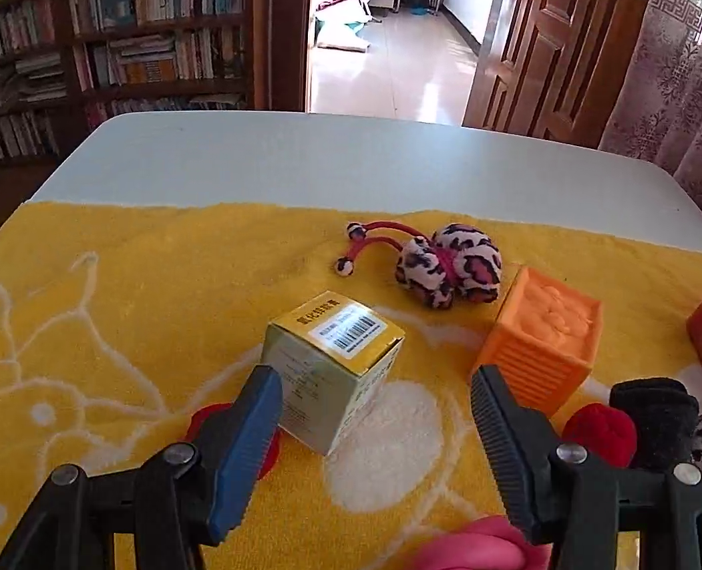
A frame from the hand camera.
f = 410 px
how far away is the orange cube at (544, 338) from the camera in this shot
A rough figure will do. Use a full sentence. The orange cube at (544, 338) sits 18cm from the camera.
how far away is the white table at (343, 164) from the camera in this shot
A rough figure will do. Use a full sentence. The white table at (343, 164) sits 37cm from the camera.
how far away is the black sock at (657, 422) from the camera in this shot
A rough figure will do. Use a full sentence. The black sock at (657, 422) sits 16cm from the camera.
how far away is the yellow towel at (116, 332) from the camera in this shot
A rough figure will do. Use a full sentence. The yellow towel at (116, 332) sits 22cm from the camera.
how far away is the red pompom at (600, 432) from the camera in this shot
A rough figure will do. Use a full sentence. The red pompom at (600, 432) sits 16cm from the camera.
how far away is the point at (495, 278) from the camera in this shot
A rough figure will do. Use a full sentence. The point at (495, 278) sits 24cm from the camera.
